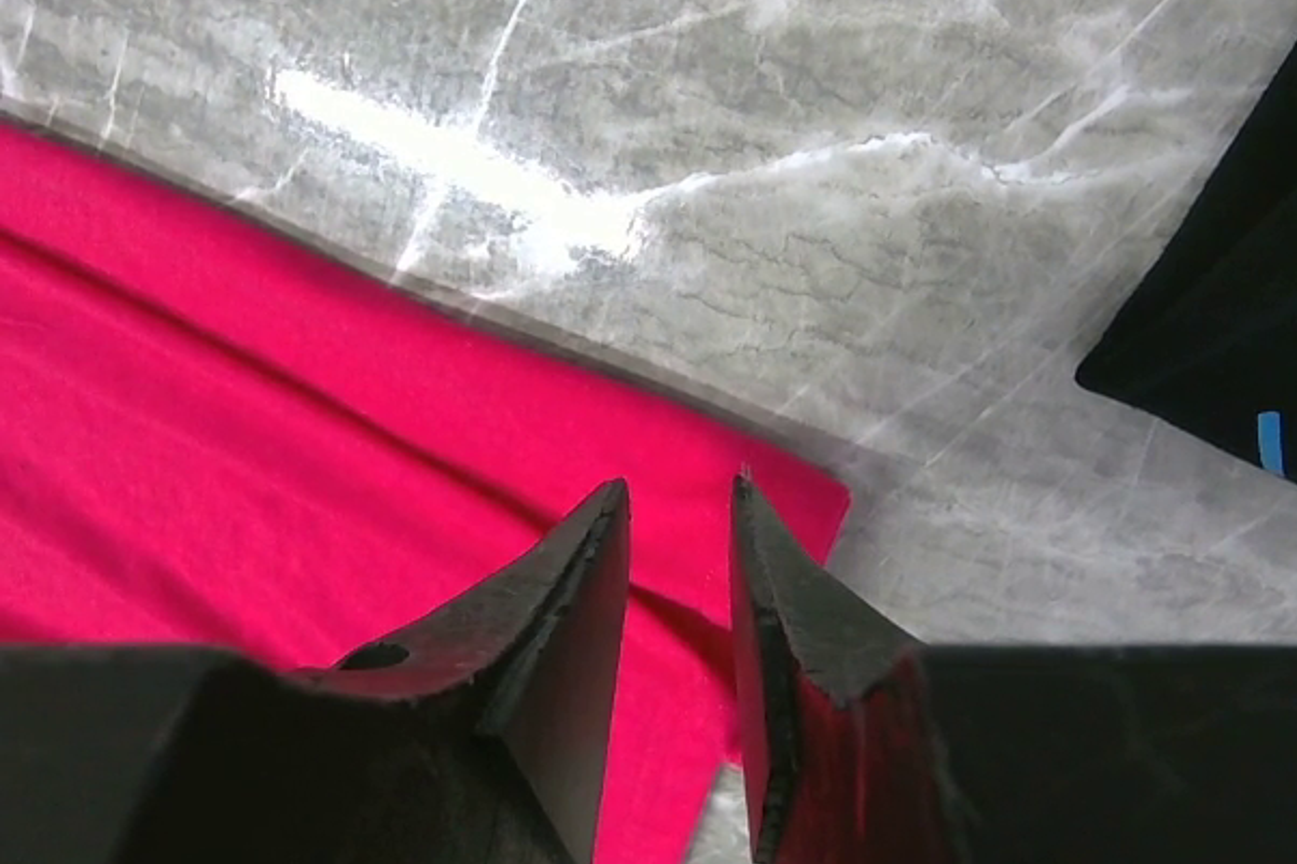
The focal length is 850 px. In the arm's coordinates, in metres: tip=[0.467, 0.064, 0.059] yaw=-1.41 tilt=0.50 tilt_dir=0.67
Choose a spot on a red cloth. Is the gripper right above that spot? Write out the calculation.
Red cloth: at (266, 455)
Spot straight below the gripper: (734, 399)
Error right in the picture ~ -0.134 m
Error up in the picture ~ -0.033 m
Picture right, in the arm's axes = (cos(yaw), sin(yaw)) = (cos(-1.41), sin(-1.41)) = (0.160, -0.987)
Picture up, in the arm's axes = (-sin(yaw), cos(yaw)) = (0.987, 0.160)
Move = error right * picture right + error up * picture up = -0.134 * (0.160, -0.987) + (-0.033) * (0.987, 0.160) = (-0.054, 0.127) m
New position = tip + move = (0.467, 0.064) + (-0.054, 0.127) = (0.413, 0.191) m
Length of the move = sqrt((-0.054)**2 + 0.127**2) = 0.138 m
Lined up (within 0.02 m)? 0.138 >= 0.02, so no
